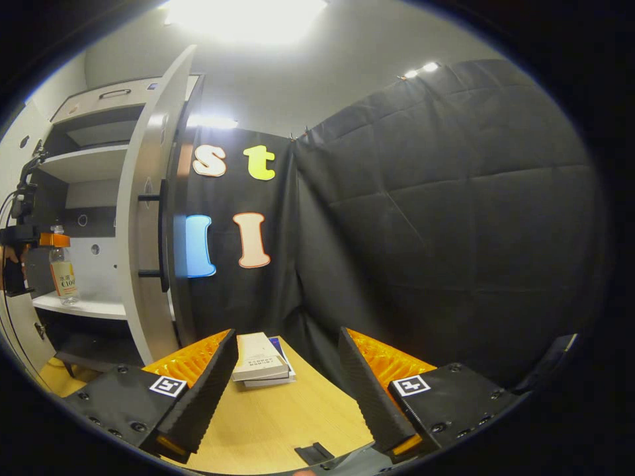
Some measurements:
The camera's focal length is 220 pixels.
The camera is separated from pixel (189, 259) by 74.9 centimetres.
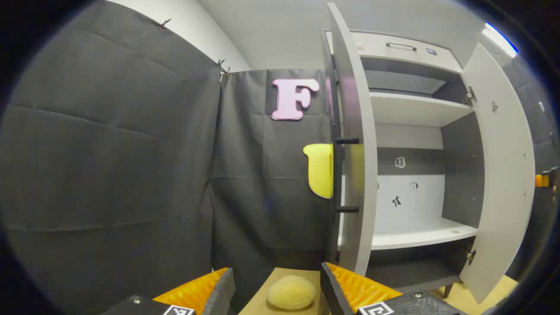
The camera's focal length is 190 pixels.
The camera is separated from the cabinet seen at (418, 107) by 49.1 centimetres.
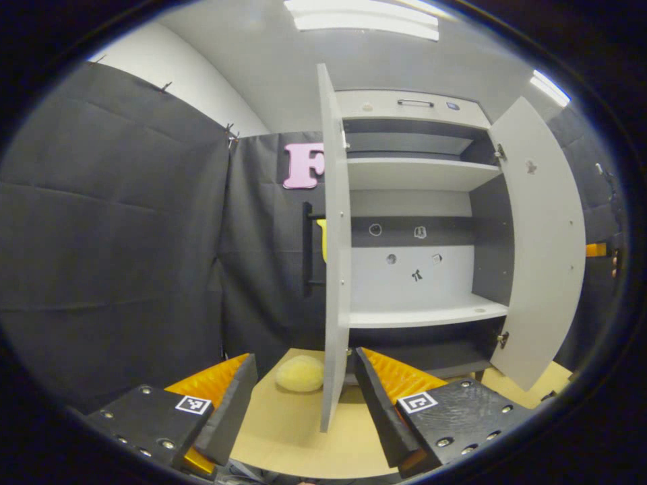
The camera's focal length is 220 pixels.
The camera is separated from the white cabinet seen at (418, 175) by 60.2 centimetres.
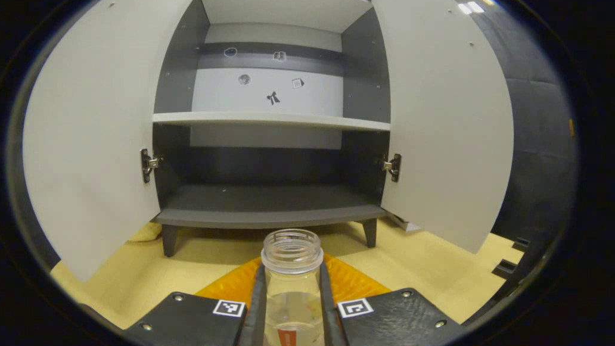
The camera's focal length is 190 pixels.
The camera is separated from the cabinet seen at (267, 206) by 40.6 centimetres.
